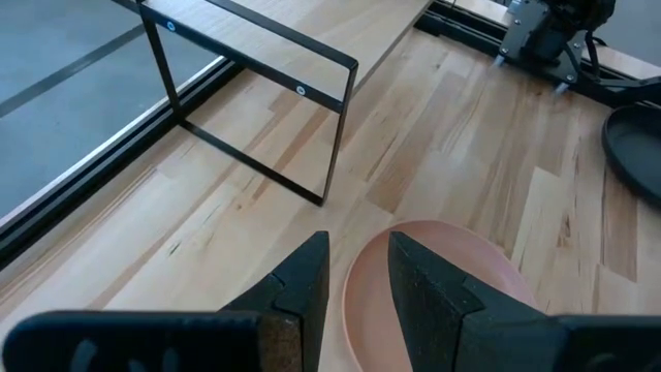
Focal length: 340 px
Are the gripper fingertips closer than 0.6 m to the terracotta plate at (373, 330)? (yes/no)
Yes.
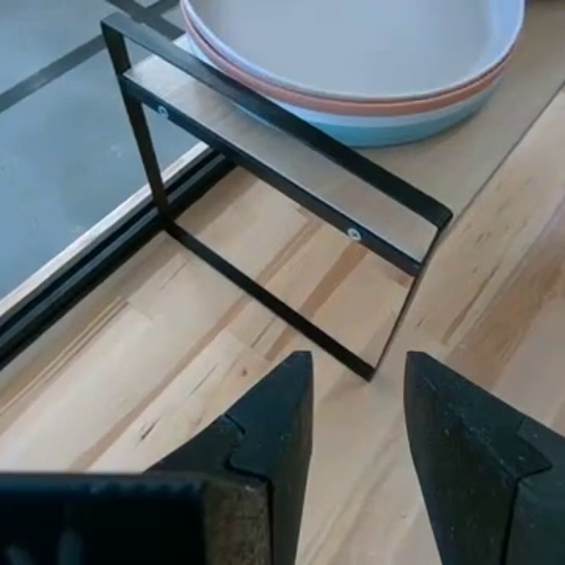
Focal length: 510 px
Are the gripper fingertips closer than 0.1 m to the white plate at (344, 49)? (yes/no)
No.
